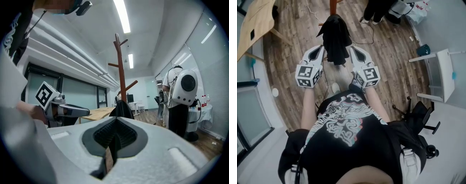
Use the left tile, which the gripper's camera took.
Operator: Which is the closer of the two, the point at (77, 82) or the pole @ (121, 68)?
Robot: the pole @ (121, 68)
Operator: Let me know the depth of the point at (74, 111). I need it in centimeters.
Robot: 13.9 centimeters
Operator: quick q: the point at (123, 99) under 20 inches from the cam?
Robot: yes
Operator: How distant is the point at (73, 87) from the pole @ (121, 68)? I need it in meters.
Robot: 1.877 meters
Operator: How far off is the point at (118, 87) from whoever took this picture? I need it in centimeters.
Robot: 439.5 centimeters
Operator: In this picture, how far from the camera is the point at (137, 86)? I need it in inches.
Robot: 154.6 inches
